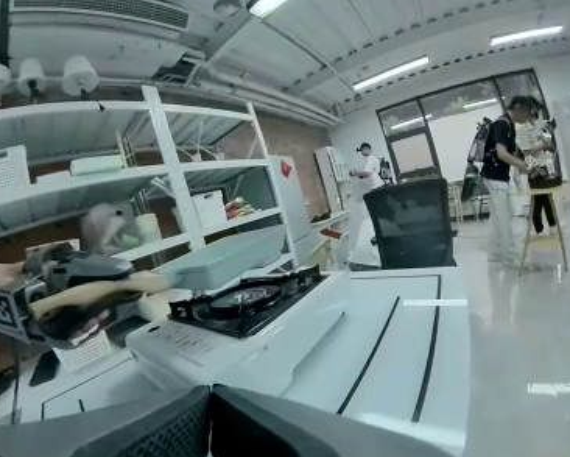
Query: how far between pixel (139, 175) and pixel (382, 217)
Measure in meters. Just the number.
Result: 1.44
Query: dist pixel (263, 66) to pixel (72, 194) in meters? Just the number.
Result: 3.09
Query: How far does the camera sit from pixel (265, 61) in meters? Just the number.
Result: 2.97
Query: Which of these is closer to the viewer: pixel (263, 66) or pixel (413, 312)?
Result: pixel (413, 312)
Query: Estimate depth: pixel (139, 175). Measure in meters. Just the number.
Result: 1.09
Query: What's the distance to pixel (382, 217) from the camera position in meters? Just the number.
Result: 1.51
